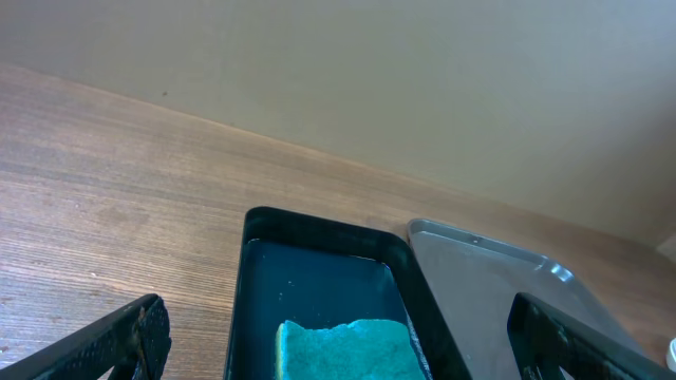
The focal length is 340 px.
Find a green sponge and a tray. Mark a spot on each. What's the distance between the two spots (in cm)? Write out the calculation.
Green sponge: at (360, 349), depth ≈ 25.8 cm
Tray: at (330, 273), depth ≈ 36.4 cm
Difference in the image plane ≈ 4.1 cm
Depth difference = 36.4 − 25.8 = 10.6 cm
Distance = √(difference in the image plane² + depth difference²) = √(4.1² + 10.6²) = 11.4 cm
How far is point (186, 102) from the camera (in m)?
0.554
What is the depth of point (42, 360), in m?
0.061
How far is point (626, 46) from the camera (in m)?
0.585
